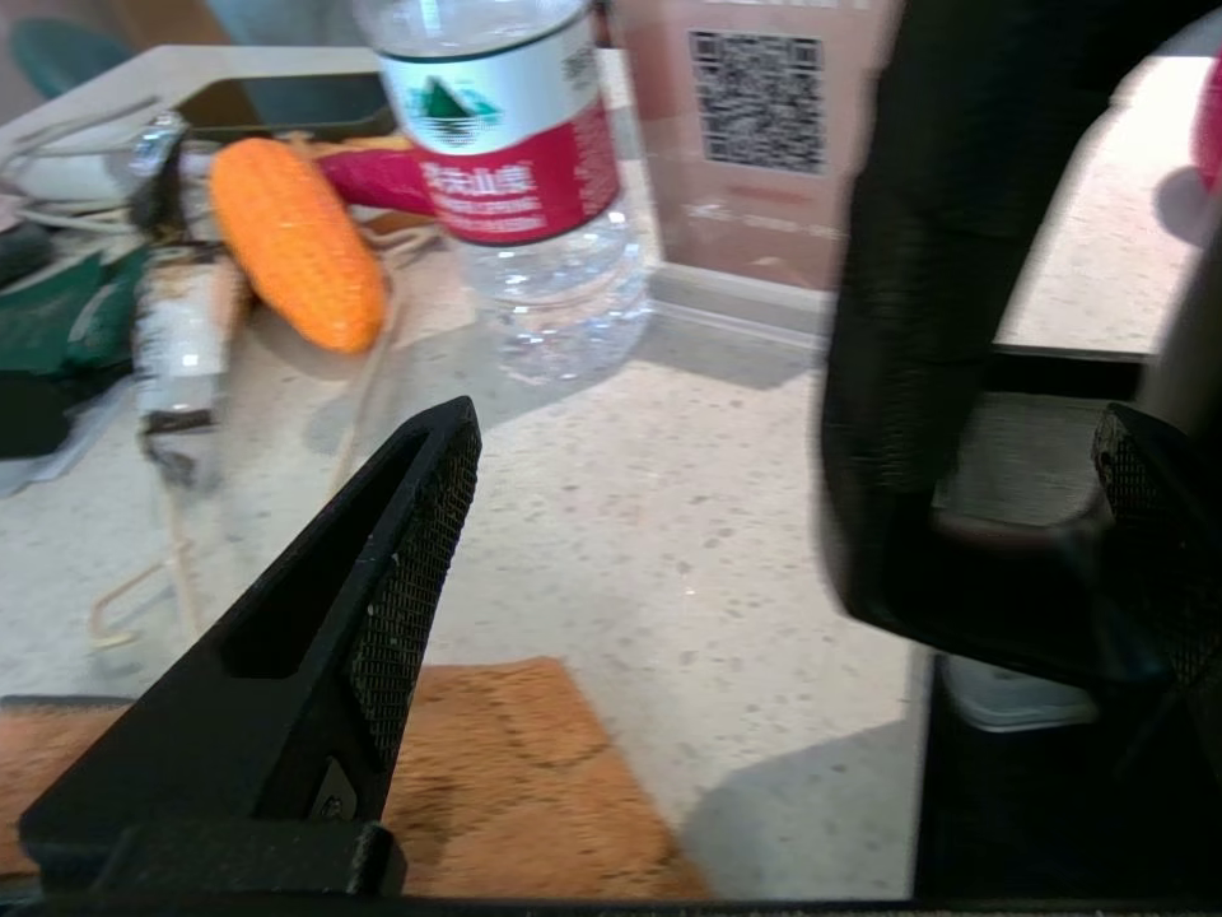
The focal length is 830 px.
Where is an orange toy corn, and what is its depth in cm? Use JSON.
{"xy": [292, 237], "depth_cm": 32.3}
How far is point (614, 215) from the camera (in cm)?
27.1
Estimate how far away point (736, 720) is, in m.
0.20
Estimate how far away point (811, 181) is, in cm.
27.7
